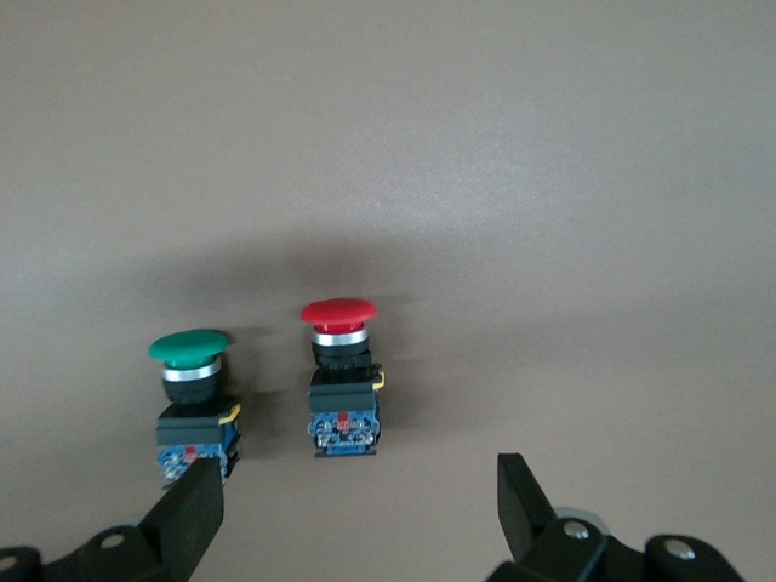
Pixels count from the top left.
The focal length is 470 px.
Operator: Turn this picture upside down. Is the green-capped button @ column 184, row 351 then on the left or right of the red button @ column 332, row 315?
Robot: right
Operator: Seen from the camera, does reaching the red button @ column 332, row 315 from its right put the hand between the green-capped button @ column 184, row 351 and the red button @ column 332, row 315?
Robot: no
